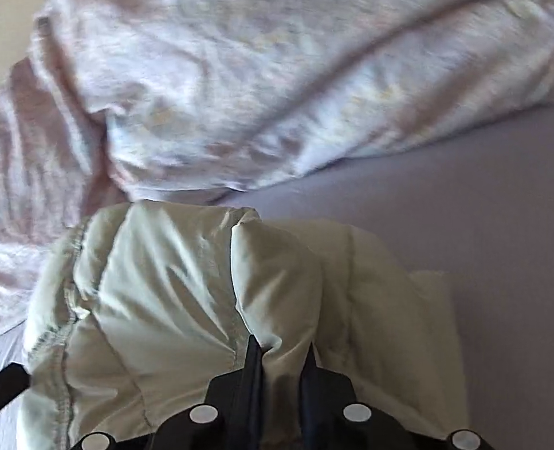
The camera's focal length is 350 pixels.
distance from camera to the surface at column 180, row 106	0.356 m
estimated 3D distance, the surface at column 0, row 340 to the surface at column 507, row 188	0.845 m
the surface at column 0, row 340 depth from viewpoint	0.524 m
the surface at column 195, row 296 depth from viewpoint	0.145 m
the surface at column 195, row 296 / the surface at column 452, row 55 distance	0.317 m
